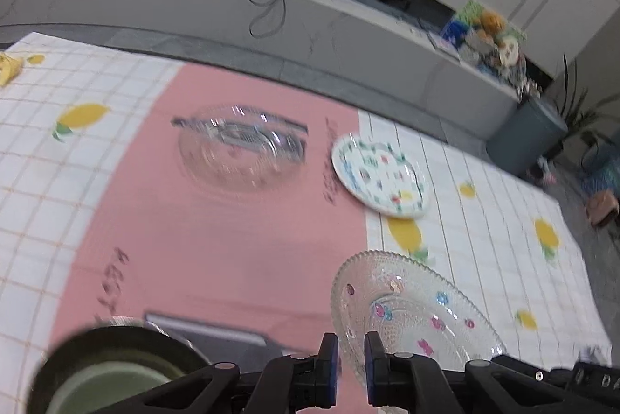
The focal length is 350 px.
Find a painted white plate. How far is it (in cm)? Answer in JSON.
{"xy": [380, 176], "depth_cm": 45.2}
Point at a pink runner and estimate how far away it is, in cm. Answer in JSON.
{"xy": [204, 245], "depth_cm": 30.0}
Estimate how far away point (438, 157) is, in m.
0.56
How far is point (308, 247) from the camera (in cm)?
35.0
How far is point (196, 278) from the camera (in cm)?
28.1
